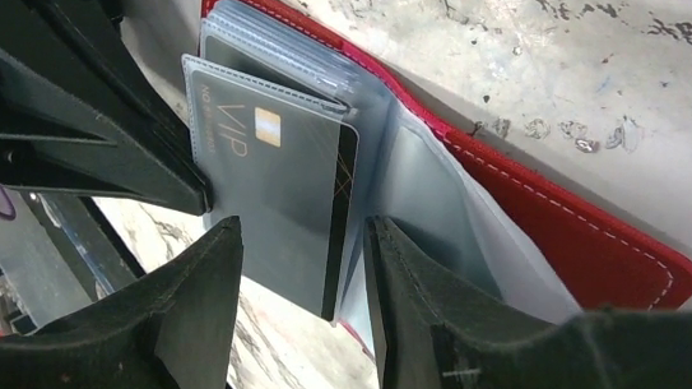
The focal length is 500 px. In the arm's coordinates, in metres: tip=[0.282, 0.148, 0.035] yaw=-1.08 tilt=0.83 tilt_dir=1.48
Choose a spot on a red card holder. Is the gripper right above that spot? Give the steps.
Red card holder: pixel (611, 264)
Going straight down, the gripper lands at: (316, 222)
Error right in the picture ≈ 0.076 m
Error up in the picture ≈ 0.013 m, ignoring height (the point only appears below the landing spot because of the viewpoint)
Picture right, in the arm's axes = (cos(yaw), sin(yaw)) = (cos(-1.08), sin(-1.08)) = (0.471, -0.882)
Picture up, in the arm's axes = (-sin(yaw), cos(yaw)) = (0.882, 0.471)
Move = error right * picture right + error up * picture up = 0.076 * (0.471, -0.882) + 0.013 * (0.882, 0.471) = (0.047, -0.061) m
Target = tip + move = (0.282, 0.148) + (0.047, -0.061) = (0.329, 0.087) m
Distance to move = sqrt(0.047^2 + (-0.061)^2) = 0.077 m
Lined up (within 0.02 m)? 0.077 >= 0.02, so no
